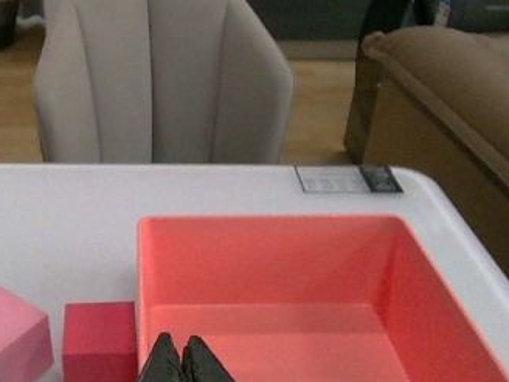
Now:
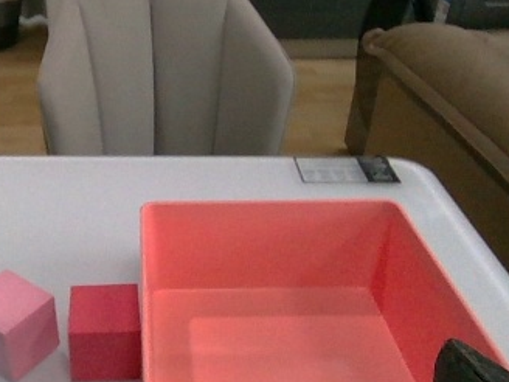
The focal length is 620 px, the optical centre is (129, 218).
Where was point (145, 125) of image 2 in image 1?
[142, 129]
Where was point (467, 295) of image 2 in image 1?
[473, 311]
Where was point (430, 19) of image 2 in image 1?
[431, 22]
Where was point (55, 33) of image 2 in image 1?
[51, 35]
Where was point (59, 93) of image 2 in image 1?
[55, 99]
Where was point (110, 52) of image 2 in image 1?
[108, 56]
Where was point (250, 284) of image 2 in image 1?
[250, 300]
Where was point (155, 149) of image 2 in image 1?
[153, 156]
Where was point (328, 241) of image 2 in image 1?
[330, 256]
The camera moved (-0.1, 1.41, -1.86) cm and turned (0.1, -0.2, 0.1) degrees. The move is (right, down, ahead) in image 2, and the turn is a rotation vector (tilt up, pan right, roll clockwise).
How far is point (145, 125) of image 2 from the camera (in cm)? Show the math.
In image 1: (142, 129)
Lens distortion: small
With the camera's turn undone = (142, 129) rotated by (-0.1, 0.2, -0.1) degrees = (144, 130)
Disparity in y = 130 - 125 = 5 px, too small to triangulate
Estimated depth: about 116.0 cm
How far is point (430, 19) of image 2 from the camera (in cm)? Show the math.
In image 1: (431, 22)
Lens distortion: small
With the camera's turn undone = (431, 22) rotated by (-0.1, 0.2, -0.1) degrees = (433, 22)
Disparity in x = 433 - 430 = 3 px, too small to triangulate
Estimated depth: about 179.7 cm
